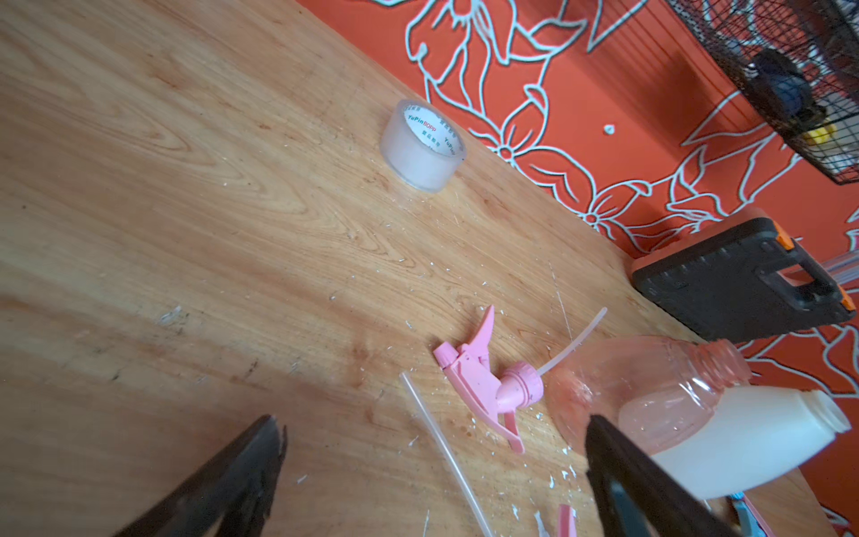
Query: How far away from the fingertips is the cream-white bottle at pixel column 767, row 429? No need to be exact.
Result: 11 in.
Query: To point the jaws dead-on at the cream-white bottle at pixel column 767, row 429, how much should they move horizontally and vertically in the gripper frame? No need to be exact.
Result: Right 10 in and down 5 in.
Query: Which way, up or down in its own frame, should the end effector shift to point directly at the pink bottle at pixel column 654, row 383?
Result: Down.
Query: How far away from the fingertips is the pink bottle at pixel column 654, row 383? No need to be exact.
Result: 8 in.
